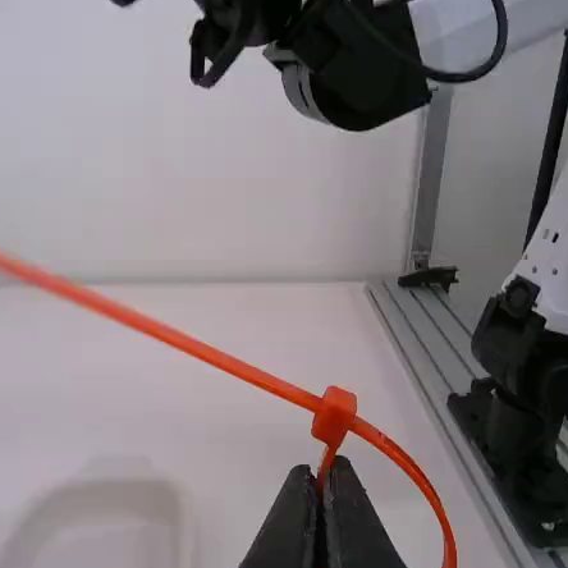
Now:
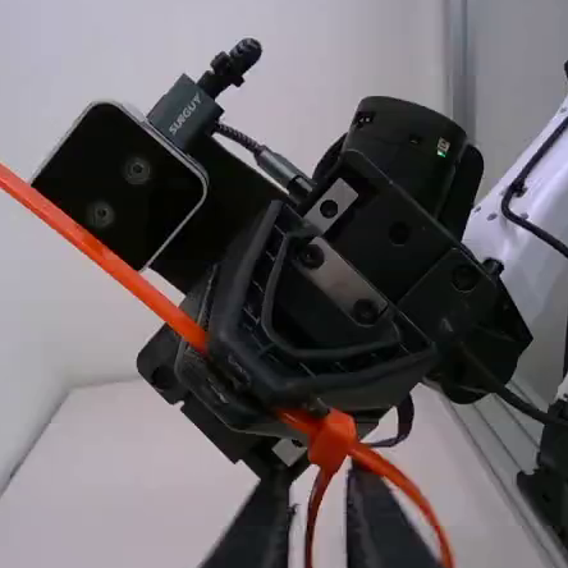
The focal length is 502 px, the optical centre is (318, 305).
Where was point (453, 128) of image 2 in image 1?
moved
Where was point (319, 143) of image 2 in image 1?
hidden
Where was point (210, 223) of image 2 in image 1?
moved
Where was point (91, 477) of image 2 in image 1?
[6, 363]
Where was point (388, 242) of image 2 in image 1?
out of view
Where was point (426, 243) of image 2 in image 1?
moved
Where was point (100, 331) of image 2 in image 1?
[40, 225]
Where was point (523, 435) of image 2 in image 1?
[462, 366]
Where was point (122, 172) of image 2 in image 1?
moved
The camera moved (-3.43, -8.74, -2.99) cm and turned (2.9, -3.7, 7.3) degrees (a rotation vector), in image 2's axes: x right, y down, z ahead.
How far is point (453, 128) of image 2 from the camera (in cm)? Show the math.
Same point in image 1: it moved, so can't triangulate
Depth by eye ~ 22.6 cm
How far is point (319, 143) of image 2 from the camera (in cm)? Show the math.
Same point in image 1: hidden, so can't triangulate
Depth by eye ~ 87.9 cm
